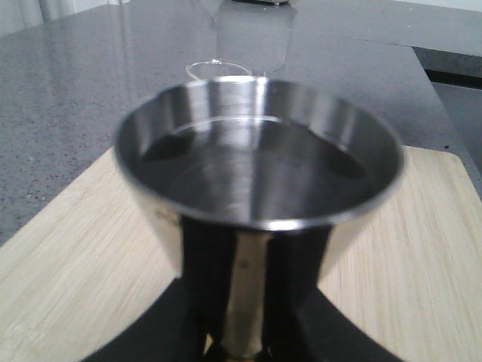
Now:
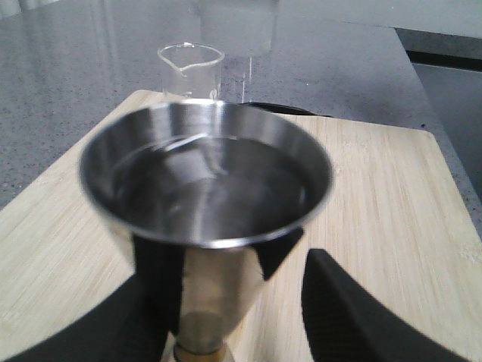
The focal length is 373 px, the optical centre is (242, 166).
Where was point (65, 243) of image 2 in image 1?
[91, 259]
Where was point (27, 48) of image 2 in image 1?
[49, 58]
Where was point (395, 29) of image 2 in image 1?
[413, 48]
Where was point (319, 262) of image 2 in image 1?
on the gripper
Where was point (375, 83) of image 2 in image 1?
[395, 101]
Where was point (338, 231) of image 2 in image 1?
[368, 255]
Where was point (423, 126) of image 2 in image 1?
[447, 148]
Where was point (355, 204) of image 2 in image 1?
[383, 228]
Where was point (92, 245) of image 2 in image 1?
[118, 262]
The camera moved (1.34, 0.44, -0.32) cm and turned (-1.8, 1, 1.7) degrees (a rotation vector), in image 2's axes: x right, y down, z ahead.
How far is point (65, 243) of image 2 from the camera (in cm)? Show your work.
Same point in image 1: (91, 259)
Lens distortion: small
With the camera's turn undone = (91, 259) rotated by (1.8, -1, -1.7) degrees = (87, 252)
Parallax in x = 87 - 65 = 22 px
Pixels from centre = 87 - 242 = -155 px
Depth = (focal length · move right - pixels from centre · move ahead) / parallax = (373 · 1.34 - (-155) · (-0.32)) / 22 = (499.82 - 49.6) / 22 = 450.22 / 22 = 20.5 cm
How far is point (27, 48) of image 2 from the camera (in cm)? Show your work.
Same point in image 1: (49, 58)
Lens distortion: small
With the camera's turn undone = (49, 58) rotated by (1.8, -1, -1.7) degrees = (35, 50)
Parallax in x = 35 - 27 = 8 px, too small to triangulate
Depth ≈ 48.9 cm
